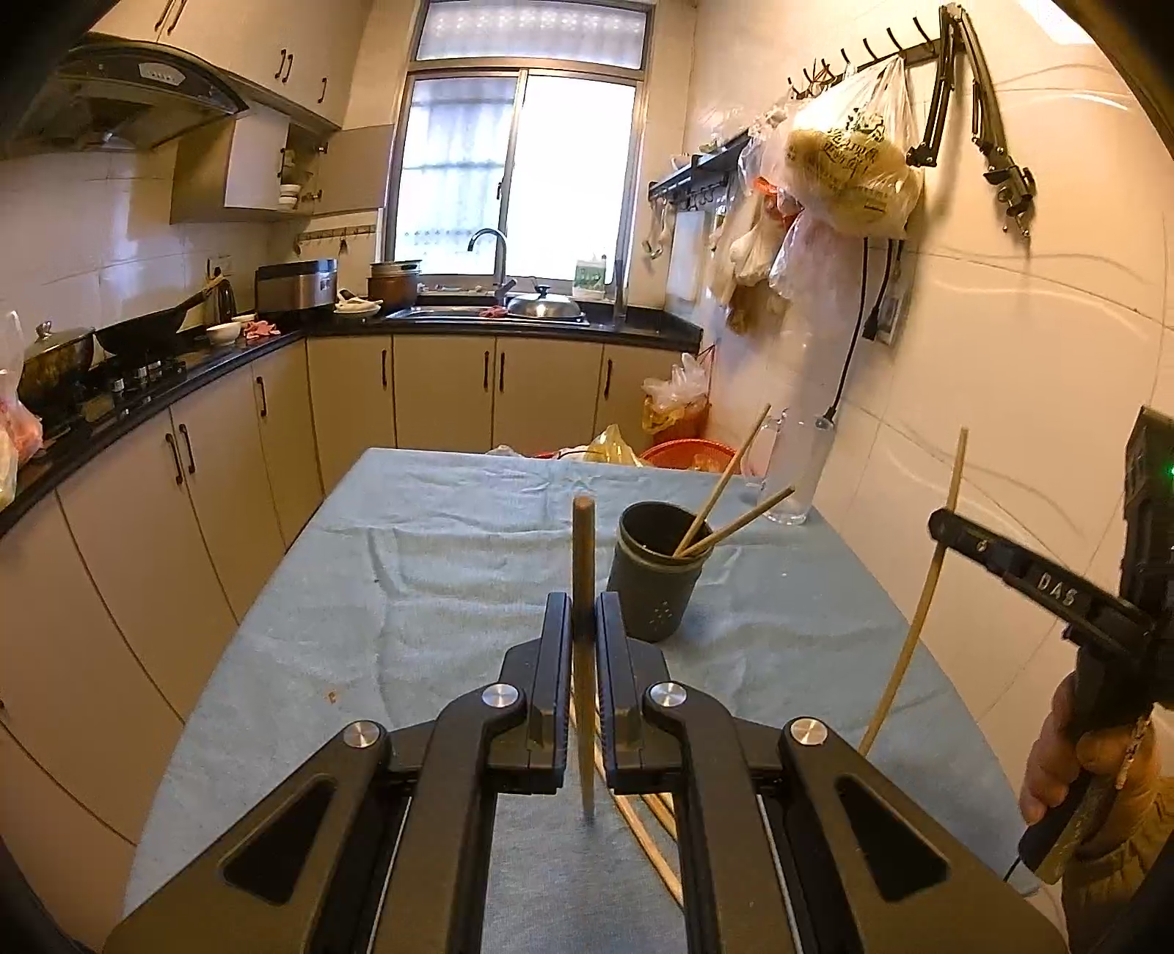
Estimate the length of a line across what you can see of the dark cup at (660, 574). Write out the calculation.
Actual size ≈ 7.1 cm
Endpoints: (614, 554), (693, 588)
Size in pixels = √((693 - 614)² + (588 - 554)²) = 86 px
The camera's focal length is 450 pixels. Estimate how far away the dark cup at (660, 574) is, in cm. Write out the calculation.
Depth = focal length × actual size / size in pixels = 450 × 7.1 / 86 = 37.2 cm
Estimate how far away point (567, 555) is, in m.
0.484
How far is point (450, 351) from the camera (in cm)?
144.9
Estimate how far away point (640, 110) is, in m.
1.541
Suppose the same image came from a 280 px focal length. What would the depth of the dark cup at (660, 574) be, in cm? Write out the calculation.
Depth = focal length × actual size / size in pixels = 280 × 7.1 / 86 = 23.1 cm
